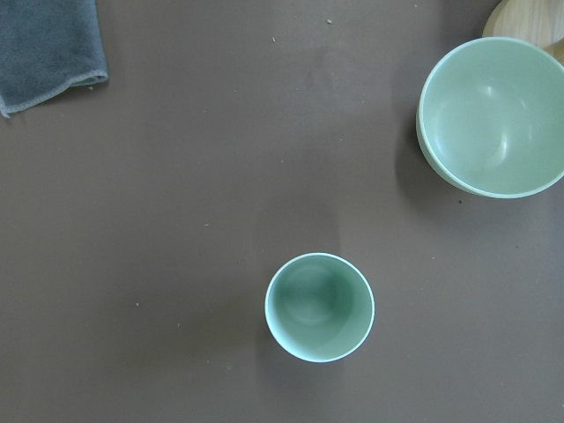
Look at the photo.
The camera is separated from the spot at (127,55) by 0.392 m.
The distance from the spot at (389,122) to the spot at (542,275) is 0.198 m.
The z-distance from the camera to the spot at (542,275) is 0.372 m.
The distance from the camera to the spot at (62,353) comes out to 0.366 m.
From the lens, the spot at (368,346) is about 0.366 m away.
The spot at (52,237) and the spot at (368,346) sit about 0.306 m from each other.
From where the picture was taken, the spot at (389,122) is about 0.386 m away.
